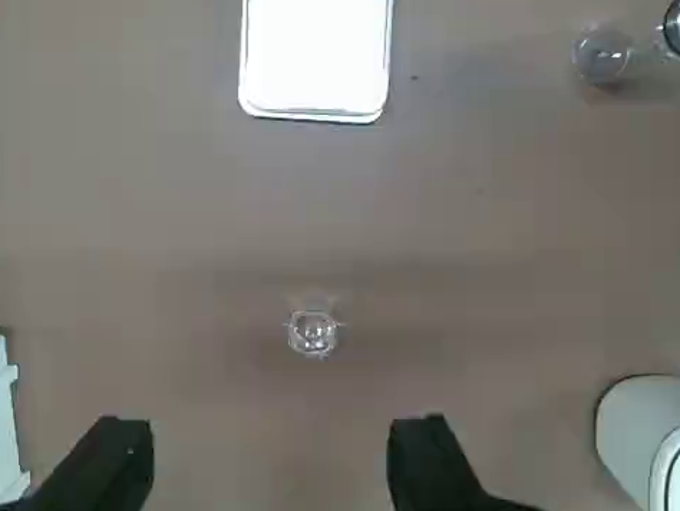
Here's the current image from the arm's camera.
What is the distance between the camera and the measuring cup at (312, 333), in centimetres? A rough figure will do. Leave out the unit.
62
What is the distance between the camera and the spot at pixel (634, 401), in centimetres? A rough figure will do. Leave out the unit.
60
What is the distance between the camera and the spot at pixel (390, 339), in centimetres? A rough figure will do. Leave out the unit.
63
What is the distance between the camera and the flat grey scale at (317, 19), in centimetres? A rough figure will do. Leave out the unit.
54
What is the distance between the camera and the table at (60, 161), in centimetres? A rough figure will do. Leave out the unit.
58
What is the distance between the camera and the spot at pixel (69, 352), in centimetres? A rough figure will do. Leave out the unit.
62
